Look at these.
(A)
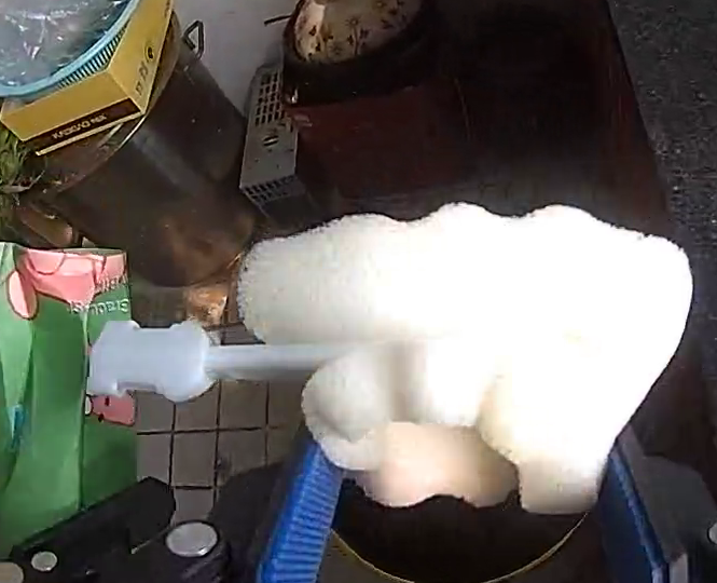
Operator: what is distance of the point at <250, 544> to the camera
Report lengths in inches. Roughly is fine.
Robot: 3in or so.
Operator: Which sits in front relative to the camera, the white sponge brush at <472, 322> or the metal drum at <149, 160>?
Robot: Pretty sure it's the white sponge brush.
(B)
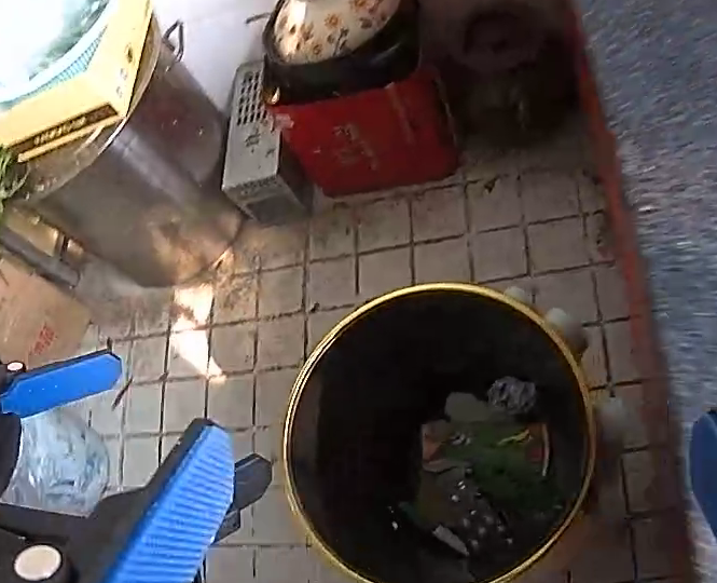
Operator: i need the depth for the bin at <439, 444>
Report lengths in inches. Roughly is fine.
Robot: 27in.
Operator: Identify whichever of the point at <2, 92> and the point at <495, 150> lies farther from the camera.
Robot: The point at <495, 150> is further away.
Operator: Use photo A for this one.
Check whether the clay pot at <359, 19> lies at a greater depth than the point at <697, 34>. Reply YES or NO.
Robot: YES
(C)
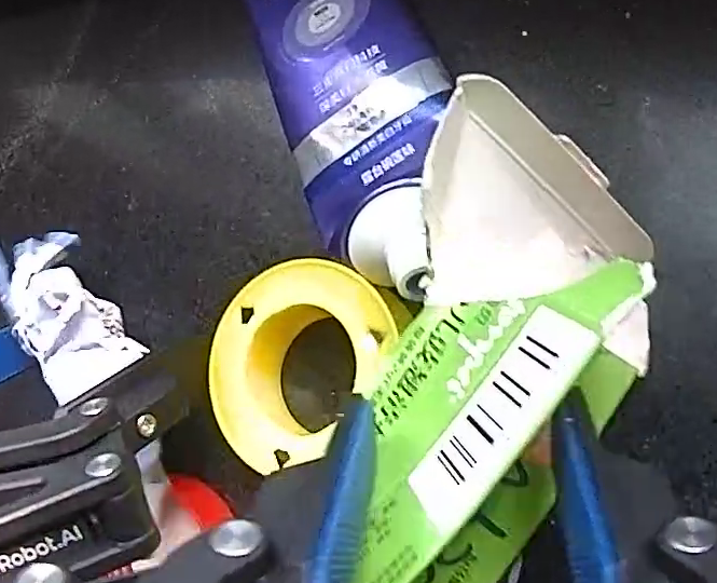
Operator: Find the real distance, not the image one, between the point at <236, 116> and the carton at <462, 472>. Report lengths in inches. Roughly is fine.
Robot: Roughly 6in in a straight line.
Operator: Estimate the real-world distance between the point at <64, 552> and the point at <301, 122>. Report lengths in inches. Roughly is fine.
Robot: They're about 5in apart.
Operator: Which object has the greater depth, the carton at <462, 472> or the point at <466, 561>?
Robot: The point at <466, 561> is further.
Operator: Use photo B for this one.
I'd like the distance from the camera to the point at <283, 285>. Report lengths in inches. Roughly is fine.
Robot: Approximately 48in.
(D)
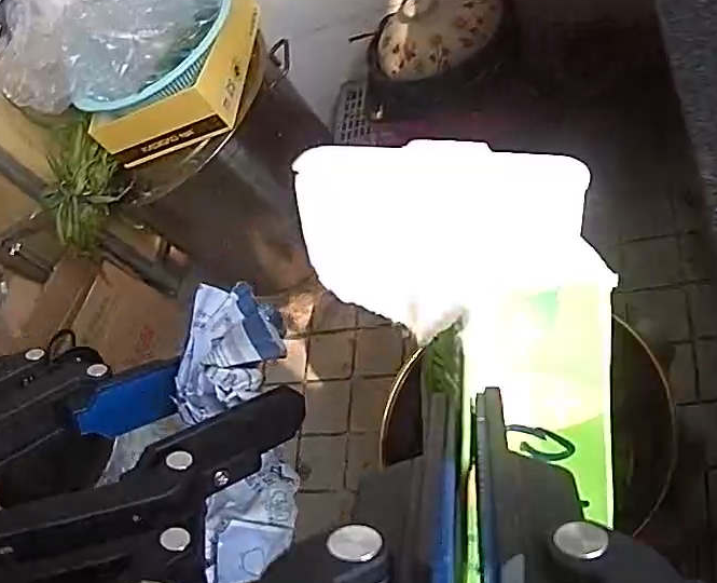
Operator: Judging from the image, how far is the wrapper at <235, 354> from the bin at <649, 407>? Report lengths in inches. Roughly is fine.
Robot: Straight line: 16in.
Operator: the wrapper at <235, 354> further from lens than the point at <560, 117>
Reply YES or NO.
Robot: NO
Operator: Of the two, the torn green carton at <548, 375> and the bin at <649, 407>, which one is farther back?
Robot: The bin is more distant.
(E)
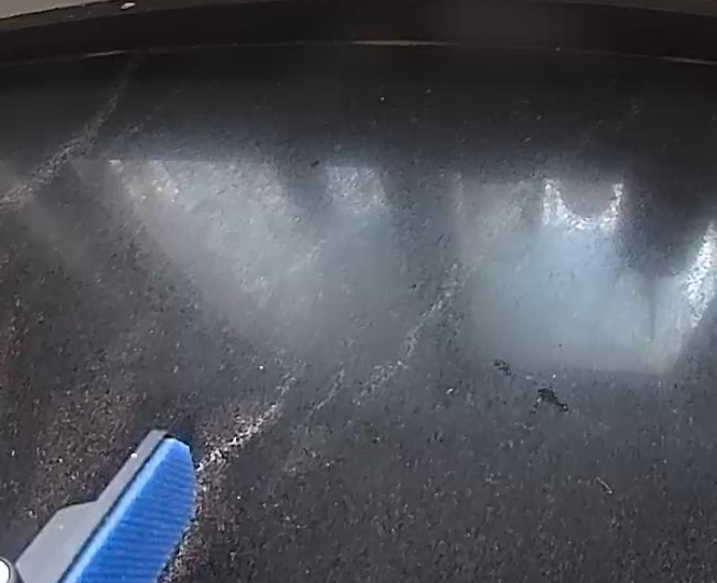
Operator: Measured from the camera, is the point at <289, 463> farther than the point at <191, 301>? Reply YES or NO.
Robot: NO
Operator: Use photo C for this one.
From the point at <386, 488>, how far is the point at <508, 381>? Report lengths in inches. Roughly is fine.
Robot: Close to 1in.
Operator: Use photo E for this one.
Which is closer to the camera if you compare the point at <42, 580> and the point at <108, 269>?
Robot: The nearer one is the point at <42, 580>.
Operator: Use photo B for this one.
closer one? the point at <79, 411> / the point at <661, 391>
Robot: the point at <661, 391>
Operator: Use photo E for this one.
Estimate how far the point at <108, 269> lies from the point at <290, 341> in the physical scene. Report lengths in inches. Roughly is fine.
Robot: About 5in, straight-line.
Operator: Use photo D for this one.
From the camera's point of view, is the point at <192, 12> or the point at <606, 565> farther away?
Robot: The point at <192, 12> is deeper.
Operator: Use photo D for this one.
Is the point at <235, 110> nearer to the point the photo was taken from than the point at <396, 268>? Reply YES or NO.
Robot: NO
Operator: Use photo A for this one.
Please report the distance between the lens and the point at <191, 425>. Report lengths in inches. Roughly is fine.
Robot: 46in.
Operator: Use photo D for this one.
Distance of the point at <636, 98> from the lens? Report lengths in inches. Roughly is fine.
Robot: The depth is 39in.
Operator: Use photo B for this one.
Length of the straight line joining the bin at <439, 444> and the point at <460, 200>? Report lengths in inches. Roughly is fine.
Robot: That's roughly 23in.
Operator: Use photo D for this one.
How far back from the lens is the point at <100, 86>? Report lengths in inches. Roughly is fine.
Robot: Looks like 37in.
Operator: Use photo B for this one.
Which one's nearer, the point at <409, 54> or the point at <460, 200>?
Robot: Looks like the point at <409, 54>.
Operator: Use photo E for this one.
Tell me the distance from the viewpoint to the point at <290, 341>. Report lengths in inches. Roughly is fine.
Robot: 13in, roughly.
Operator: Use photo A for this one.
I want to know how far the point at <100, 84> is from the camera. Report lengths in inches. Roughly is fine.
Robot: The depth is 35in.
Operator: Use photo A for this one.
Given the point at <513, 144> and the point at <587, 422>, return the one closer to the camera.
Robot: Looks like the point at <587, 422>.
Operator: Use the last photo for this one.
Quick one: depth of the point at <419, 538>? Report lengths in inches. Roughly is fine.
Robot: Around 11in.
